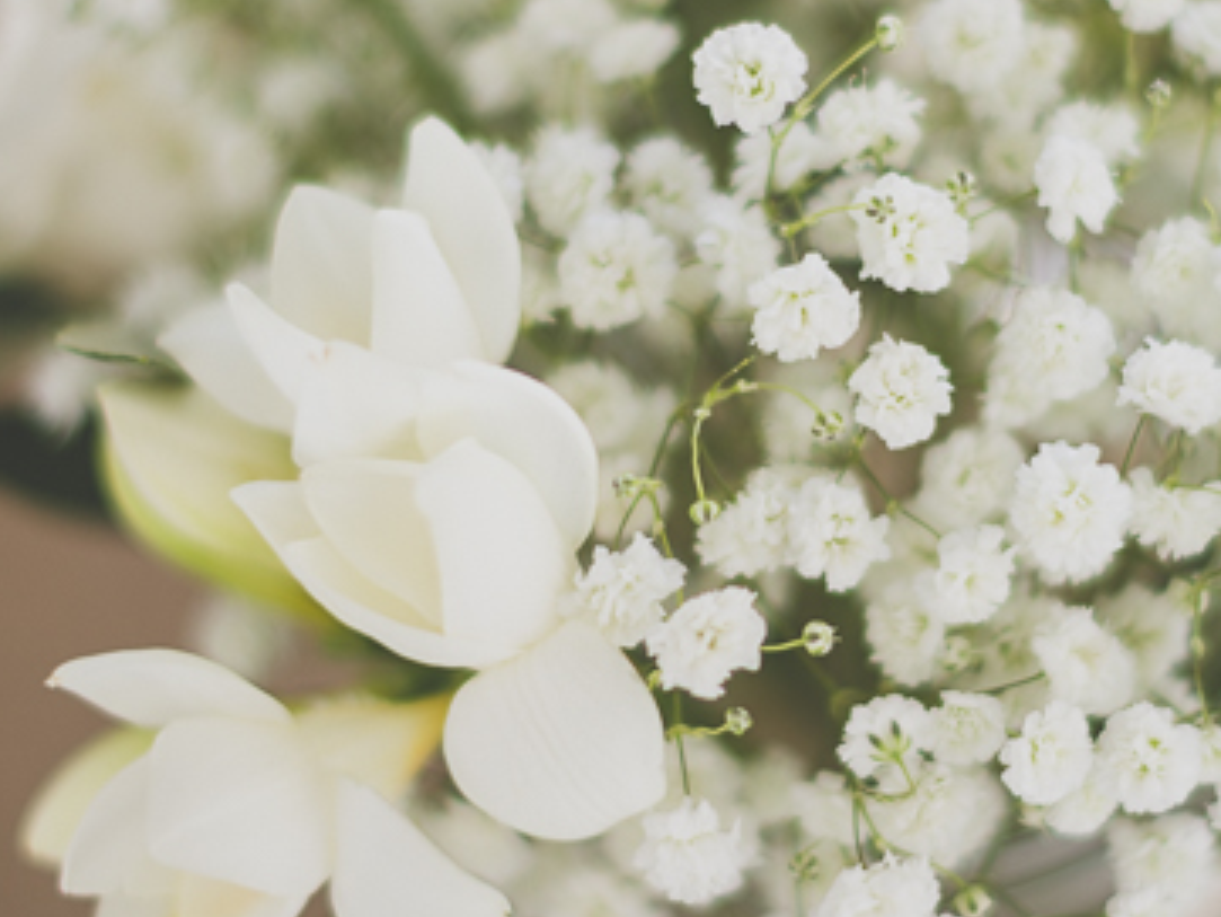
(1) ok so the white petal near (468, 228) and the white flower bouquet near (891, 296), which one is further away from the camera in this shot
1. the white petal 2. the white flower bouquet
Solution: 2
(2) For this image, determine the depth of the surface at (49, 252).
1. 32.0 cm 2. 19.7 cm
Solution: 1
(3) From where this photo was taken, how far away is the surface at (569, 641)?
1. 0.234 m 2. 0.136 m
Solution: 1
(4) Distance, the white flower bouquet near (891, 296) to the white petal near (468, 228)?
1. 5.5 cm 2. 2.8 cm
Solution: 1
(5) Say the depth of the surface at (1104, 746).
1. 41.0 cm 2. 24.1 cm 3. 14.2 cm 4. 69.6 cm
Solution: 2
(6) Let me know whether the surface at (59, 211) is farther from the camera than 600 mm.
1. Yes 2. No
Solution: 2
